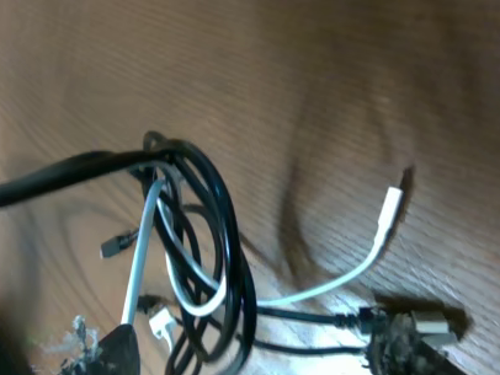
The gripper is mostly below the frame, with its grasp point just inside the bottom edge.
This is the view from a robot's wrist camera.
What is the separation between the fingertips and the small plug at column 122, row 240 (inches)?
8.0
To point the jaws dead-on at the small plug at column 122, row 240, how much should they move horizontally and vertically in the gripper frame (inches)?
3.4 left, 2.3 down
